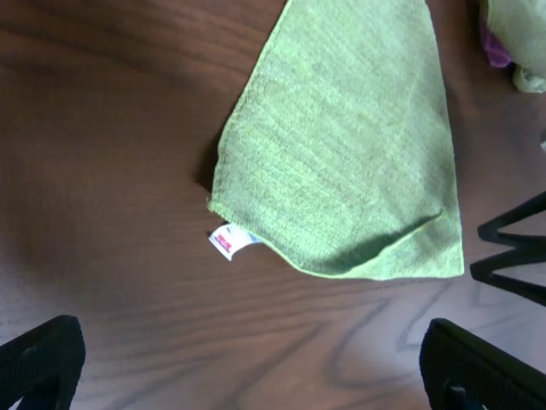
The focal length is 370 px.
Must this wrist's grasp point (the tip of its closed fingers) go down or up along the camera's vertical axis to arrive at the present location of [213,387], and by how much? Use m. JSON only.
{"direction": "down", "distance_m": 0.089}

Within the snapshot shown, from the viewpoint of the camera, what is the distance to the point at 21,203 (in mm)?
182

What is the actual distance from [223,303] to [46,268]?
113mm

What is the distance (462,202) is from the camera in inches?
17.28

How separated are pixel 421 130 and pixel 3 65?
1.131 ft

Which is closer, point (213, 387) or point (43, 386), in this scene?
point (43, 386)

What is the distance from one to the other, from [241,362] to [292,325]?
1.97 inches

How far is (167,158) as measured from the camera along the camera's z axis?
0.755ft

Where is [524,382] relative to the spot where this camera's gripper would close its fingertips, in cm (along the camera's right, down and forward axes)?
(5.0, -0.4, -3.0)

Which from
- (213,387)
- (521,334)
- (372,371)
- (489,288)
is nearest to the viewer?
(213,387)

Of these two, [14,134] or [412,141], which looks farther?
[412,141]

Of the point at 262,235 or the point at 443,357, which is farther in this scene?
the point at 262,235

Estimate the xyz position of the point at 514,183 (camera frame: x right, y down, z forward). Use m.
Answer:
(0.326, -0.028, 0.519)

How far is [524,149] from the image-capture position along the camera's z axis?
1.772 feet

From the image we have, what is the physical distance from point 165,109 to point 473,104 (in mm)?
390

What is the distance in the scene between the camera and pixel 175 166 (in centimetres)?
23.3

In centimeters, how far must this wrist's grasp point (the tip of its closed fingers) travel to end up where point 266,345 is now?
19.0

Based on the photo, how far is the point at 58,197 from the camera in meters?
0.19

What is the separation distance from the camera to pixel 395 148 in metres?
0.35

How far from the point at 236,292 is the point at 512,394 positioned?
0.20m

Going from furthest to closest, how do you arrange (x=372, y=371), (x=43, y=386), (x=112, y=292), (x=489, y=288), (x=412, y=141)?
(x=489, y=288) → (x=412, y=141) → (x=372, y=371) → (x=112, y=292) → (x=43, y=386)

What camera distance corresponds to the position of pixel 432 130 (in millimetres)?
384

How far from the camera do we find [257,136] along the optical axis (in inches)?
10.60

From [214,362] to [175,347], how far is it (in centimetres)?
3.1

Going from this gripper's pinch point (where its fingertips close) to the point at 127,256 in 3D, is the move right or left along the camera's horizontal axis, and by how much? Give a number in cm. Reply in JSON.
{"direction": "left", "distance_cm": 7.9}

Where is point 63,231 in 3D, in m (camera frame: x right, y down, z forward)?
(-0.115, 0.015, 0.194)

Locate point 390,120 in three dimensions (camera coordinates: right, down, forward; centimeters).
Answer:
(10.9, -7.9, 35.3)
